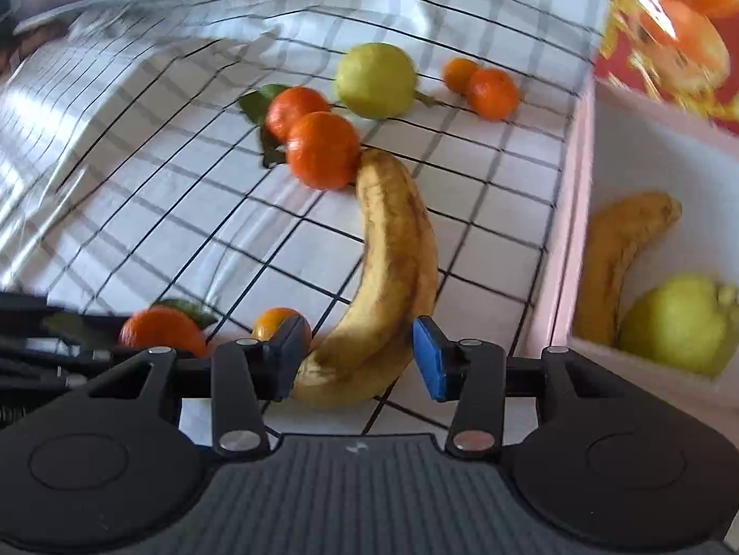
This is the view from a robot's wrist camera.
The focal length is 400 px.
Planning a pinch grasp: is the small orange at 324,151 narrower than the 2 cm finger gap? (yes/no) Answer: no
Not the length, the width: how wide is the green fruit at 374,76? Answer: Somewhere near 5.9 cm.
Report the depth value at the small orange at 324,151. Answer: Roughly 22.8 cm from the viewpoint.
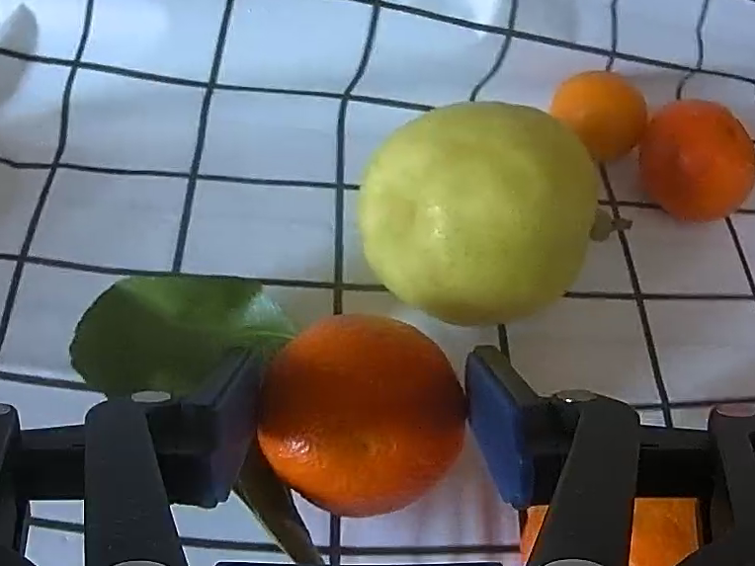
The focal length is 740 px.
Planning a pinch grasp: is the yellow-green lemon at 476,200 narrower than the 2.9 cm finger gap? (yes/no) Answer: no
Report the depth value at the green leaf at 157,352. Answer: Roughly 16.7 cm from the viewpoint.
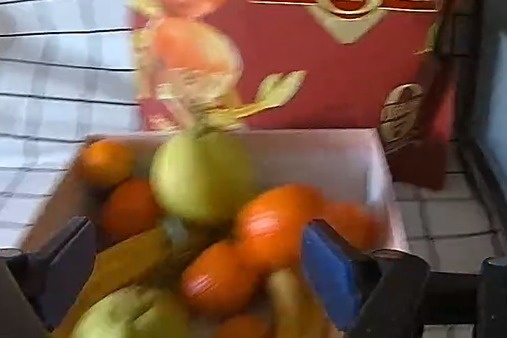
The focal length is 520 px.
Planning a pinch grasp: is the yellow-green fruit at 199,171 narrower than the 10 cm finger gap? (yes/no) Answer: yes
Report the depth value at the yellow-green fruit at 199,171. Answer: Roughly 29.3 cm from the viewpoint.
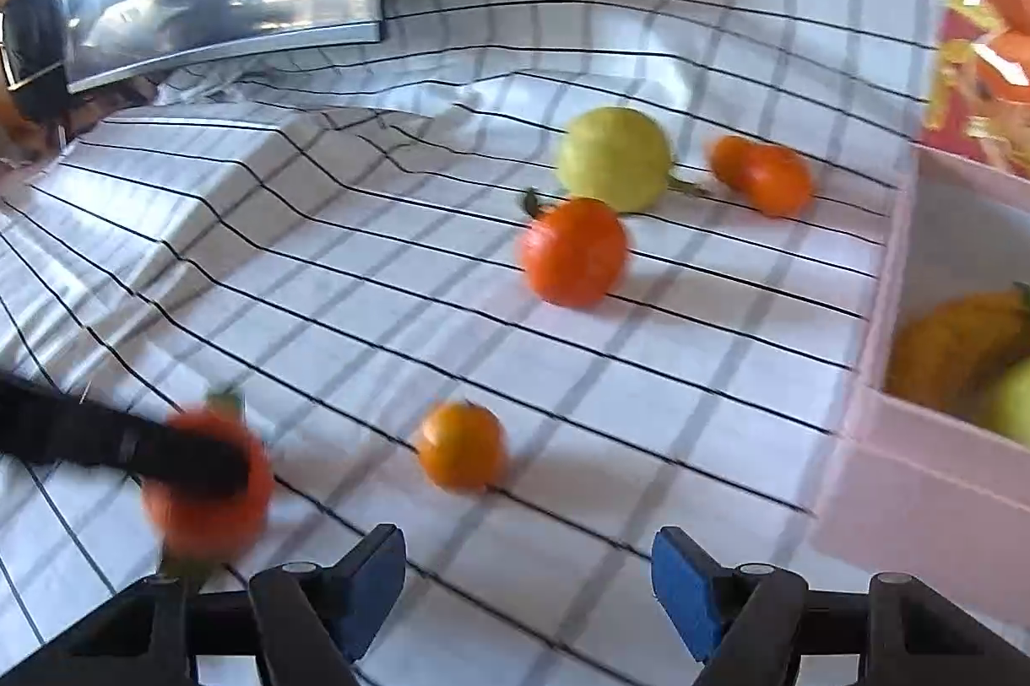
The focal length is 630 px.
Report the depth value at the small orange at 459,439. Answer: Roughly 20.0 cm from the viewpoint.
